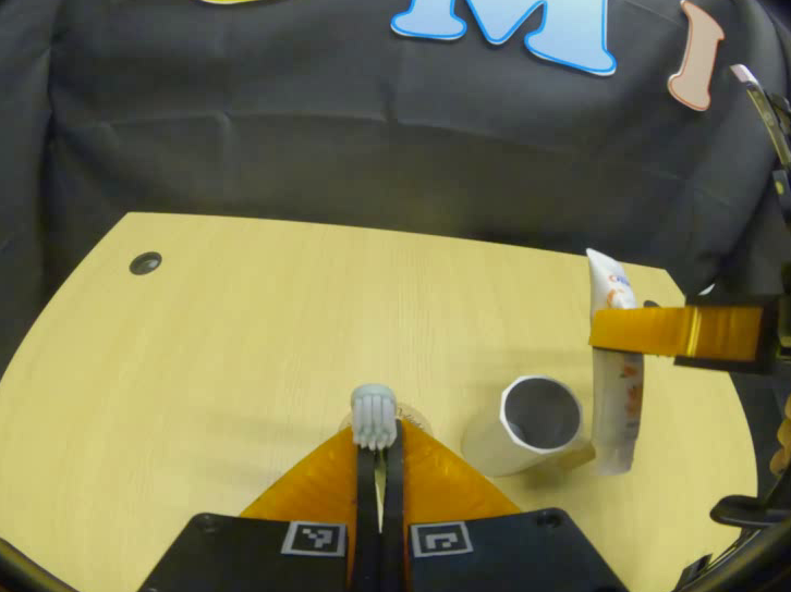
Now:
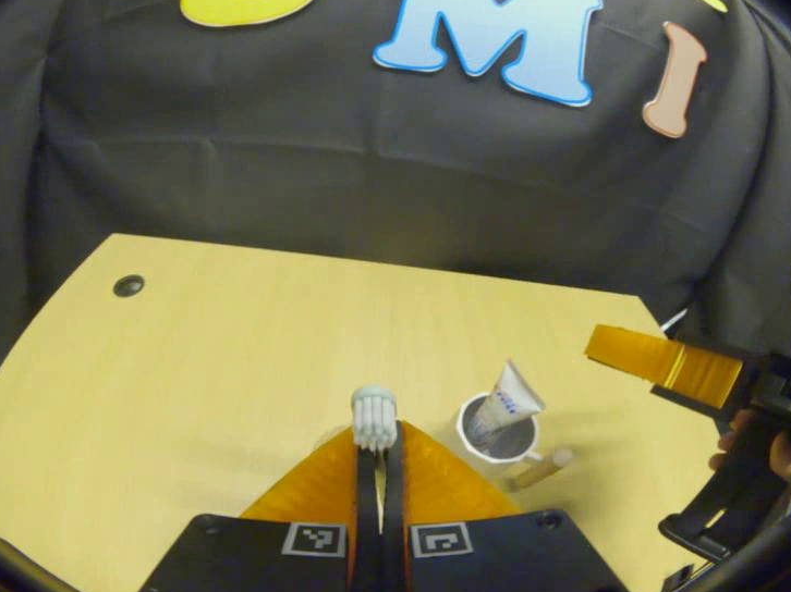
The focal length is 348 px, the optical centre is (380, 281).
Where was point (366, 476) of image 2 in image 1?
on the gripper
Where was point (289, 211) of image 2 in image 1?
[303, 185]
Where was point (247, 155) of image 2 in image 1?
[257, 125]
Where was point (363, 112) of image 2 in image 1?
[382, 77]
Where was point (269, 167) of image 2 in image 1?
[281, 137]
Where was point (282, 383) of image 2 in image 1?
[308, 369]
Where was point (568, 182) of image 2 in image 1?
[597, 151]
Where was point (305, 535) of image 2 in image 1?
on the gripper
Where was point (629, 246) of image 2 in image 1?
[658, 220]
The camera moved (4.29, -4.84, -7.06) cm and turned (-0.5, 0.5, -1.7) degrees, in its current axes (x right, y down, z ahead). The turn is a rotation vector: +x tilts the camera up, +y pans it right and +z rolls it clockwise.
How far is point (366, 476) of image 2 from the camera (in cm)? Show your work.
In image 1: it moves with the camera, so can't triangulate
Depth ≈ 10.2 cm
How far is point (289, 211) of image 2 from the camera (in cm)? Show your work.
In image 1: (303, 185)
Lens distortion: too large to triangulate
Depth ≈ 66.5 cm
